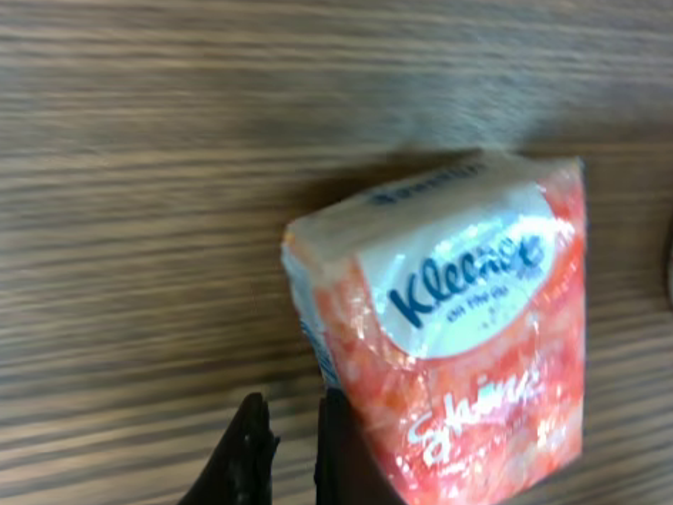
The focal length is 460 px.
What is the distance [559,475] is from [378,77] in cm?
14.6

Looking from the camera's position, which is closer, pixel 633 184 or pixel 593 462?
pixel 633 184

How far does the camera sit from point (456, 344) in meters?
0.084

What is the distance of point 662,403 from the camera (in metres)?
0.172

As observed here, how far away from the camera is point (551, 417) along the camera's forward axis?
0.333 feet

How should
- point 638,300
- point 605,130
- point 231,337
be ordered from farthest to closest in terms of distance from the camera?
point 638,300 → point 605,130 → point 231,337

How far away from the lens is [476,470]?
93 millimetres

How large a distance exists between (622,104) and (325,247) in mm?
92

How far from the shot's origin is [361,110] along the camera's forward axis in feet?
0.307

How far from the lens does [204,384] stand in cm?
9.8

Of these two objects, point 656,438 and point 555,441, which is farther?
point 656,438

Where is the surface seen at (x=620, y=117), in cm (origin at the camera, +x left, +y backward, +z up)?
(-7.1, -12.2, 3.4)

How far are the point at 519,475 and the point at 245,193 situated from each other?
8.2 cm

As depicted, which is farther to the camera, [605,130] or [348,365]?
[605,130]

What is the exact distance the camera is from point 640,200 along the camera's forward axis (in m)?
0.134

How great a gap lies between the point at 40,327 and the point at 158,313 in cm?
2.1

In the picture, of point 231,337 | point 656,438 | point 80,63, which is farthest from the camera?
point 656,438

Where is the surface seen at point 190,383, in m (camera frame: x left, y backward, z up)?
(0.031, -0.097, -0.028)

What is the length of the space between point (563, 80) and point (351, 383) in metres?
0.086

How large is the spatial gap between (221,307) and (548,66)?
0.090 m

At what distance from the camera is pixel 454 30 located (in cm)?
9.6

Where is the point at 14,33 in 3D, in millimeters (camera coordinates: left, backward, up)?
(50, -67, 34)

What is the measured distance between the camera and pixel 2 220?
7.3cm
